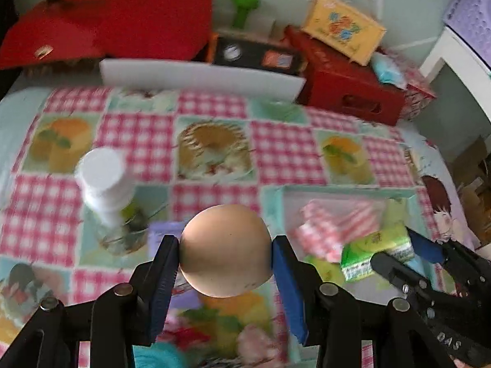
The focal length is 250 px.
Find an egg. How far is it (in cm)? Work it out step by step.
Position in the image: (224, 248)
Edges: (179, 252), (271, 250)
Size in the image = √((271 − 179)² + (252 − 250)²) = 92 px
True size ≈ 4.3 cm
Depth = focal length × true size / size in the image = 250 × 4.3 / 92 = 11.7 cm
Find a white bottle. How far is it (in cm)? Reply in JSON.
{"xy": [105, 181], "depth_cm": 22.6}
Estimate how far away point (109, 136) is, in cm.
36.7
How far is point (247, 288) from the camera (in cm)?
11.6
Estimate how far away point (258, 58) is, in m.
0.447
